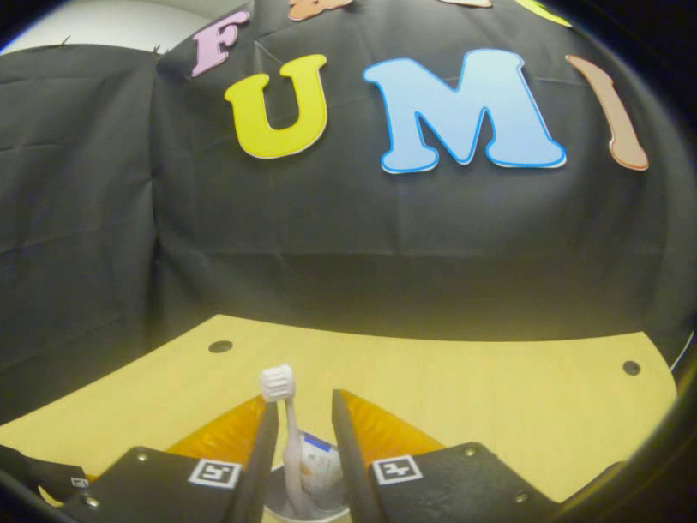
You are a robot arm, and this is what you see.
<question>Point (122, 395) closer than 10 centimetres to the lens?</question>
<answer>No</answer>
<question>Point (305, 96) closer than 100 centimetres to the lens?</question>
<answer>Yes</answer>
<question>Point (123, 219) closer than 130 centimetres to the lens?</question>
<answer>Yes</answer>
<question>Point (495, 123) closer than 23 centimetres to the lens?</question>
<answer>No</answer>
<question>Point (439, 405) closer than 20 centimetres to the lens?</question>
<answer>No</answer>
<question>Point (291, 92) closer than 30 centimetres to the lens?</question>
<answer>No</answer>
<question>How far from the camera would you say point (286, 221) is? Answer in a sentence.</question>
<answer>The distance from the camera to point (286, 221) comes out to 67.4 centimetres.</answer>
